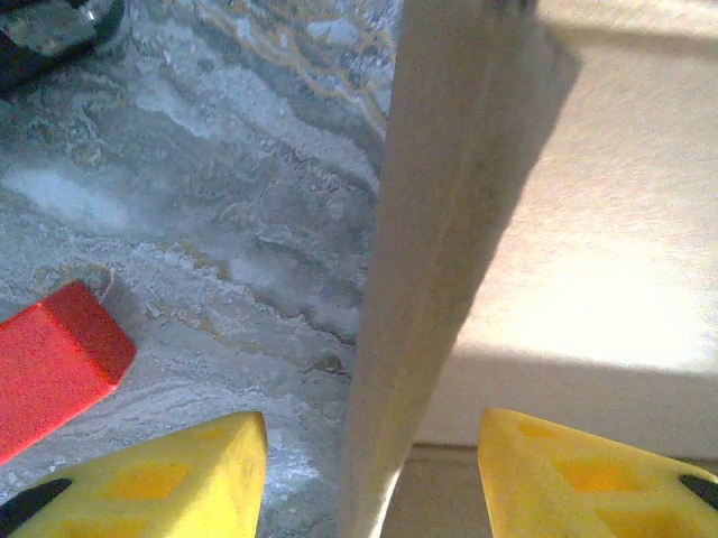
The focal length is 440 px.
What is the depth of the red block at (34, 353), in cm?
11.2
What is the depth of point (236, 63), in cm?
13.6
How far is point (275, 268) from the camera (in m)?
0.151
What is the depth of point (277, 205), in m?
0.148
